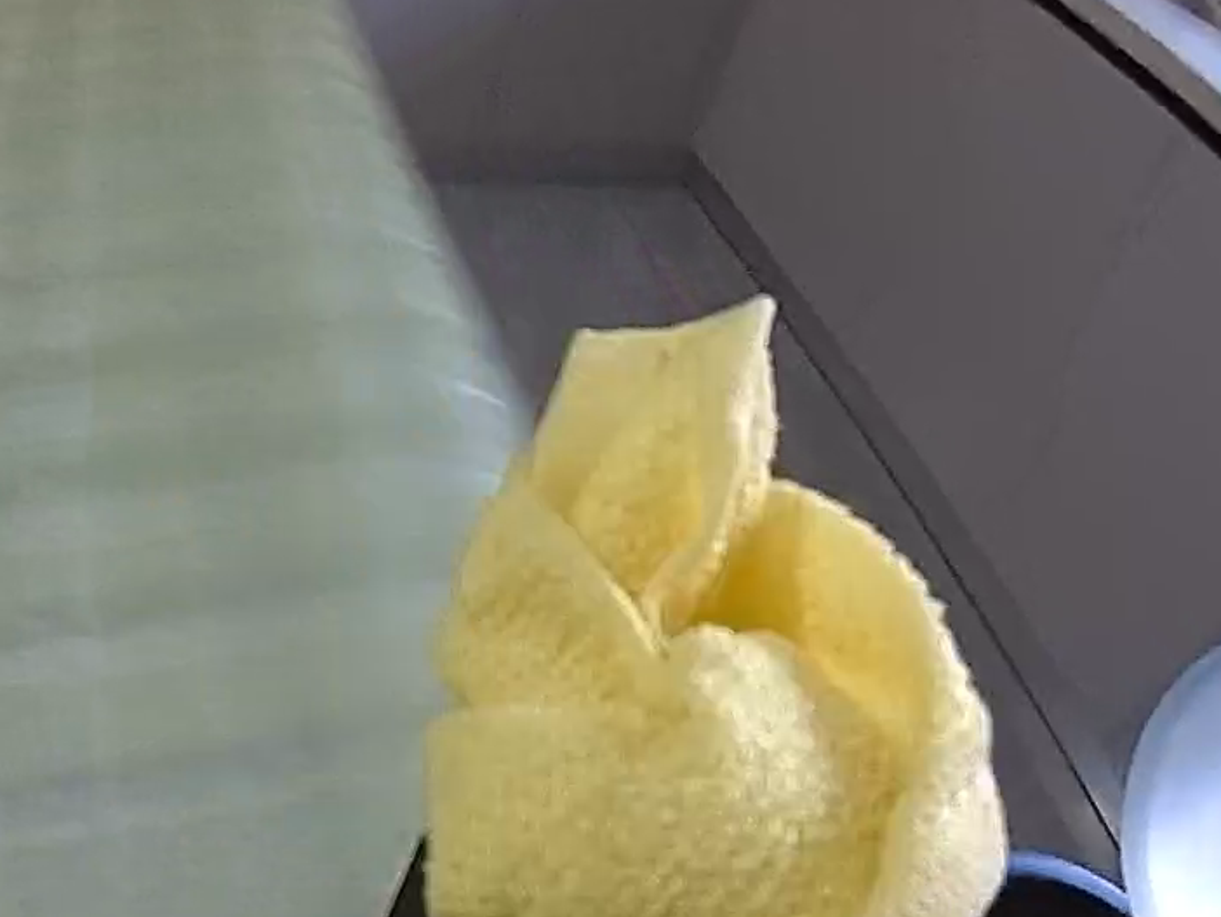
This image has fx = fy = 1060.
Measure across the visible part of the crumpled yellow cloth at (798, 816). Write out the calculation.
Physical span ≈ 5.4 cm
Edge pixels: (425, 816), (1004, 816)
Span in the image = 1004 - 425 = 579 px
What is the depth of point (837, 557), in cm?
10.9
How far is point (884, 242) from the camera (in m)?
1.503
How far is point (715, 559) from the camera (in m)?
0.113
